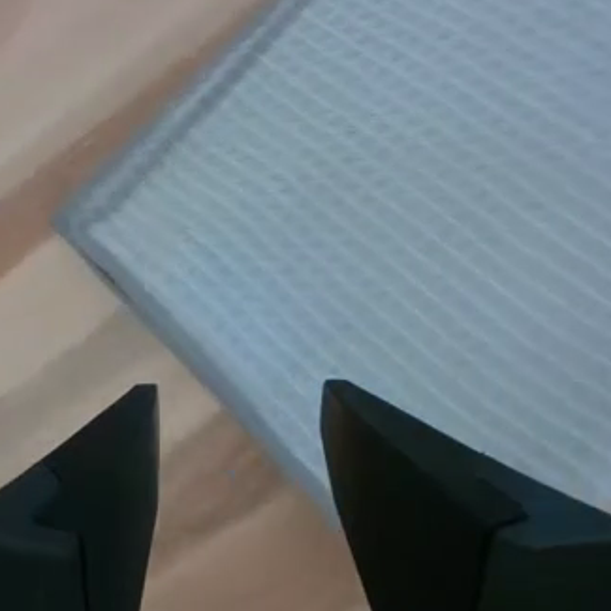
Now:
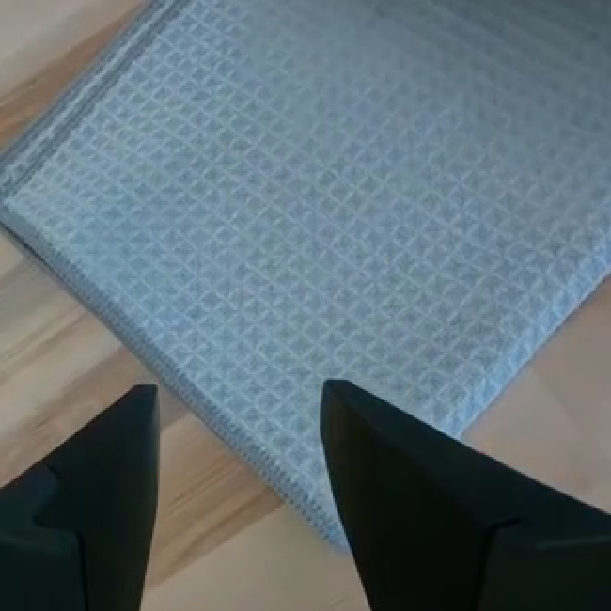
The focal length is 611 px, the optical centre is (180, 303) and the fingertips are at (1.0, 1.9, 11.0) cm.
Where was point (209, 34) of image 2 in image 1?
[319, 54]
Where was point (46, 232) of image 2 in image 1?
[137, 272]
